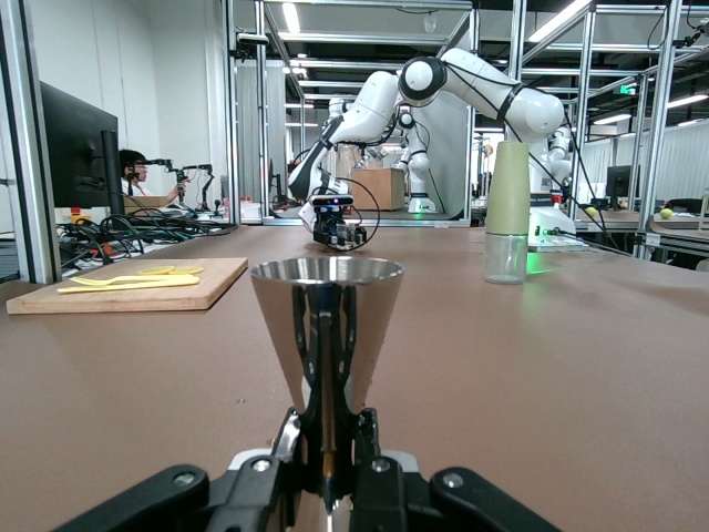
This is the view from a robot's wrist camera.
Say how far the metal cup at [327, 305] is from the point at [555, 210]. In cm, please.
117.5
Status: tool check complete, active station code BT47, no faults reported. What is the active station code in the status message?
The active station code is BT47.
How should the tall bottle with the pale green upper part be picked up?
Grip its side gently, keeping it upright
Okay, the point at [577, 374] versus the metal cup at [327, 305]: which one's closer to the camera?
metal cup at [327, 305]
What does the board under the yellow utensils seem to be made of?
It seems to be made of light-coloured wood.
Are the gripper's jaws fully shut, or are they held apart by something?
Held apart, around an object
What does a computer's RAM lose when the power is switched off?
The data stored in it
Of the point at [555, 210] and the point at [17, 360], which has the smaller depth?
point at [17, 360]
